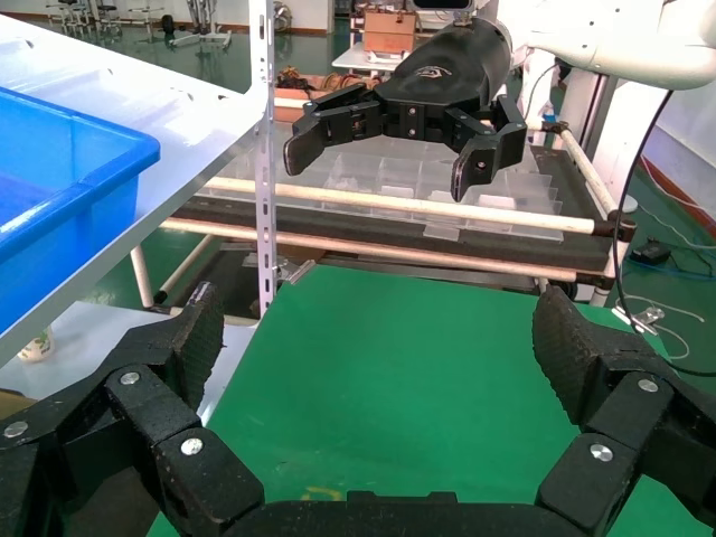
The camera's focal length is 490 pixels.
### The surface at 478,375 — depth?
630 millimeters

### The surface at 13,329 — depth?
261 millimeters

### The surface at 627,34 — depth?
507 millimeters

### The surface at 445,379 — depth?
622 millimeters

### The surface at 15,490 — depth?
78 millimeters

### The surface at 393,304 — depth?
744 millimeters

